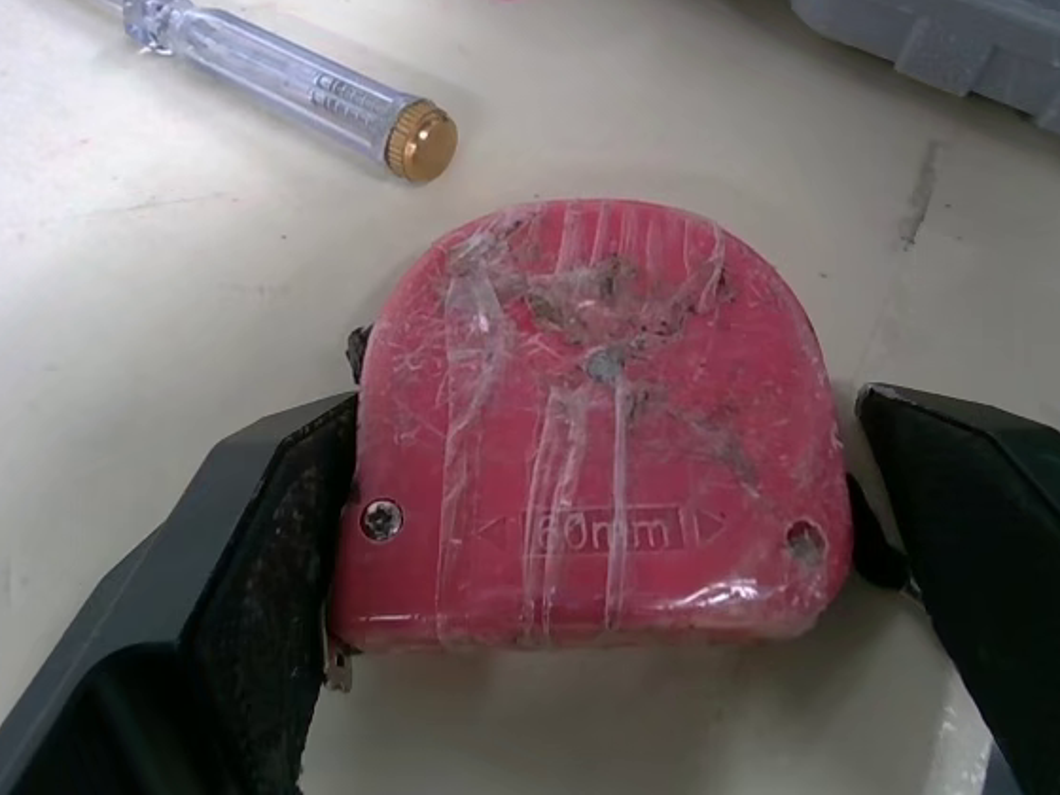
Operator: Does the width of the red tape measure exceed 10 cm?
Robot: No
Operator: Please tell me the depth of the red tape measure as seen from the camera. (Unit: cm)
Robot: The depth is 8.1 cm.
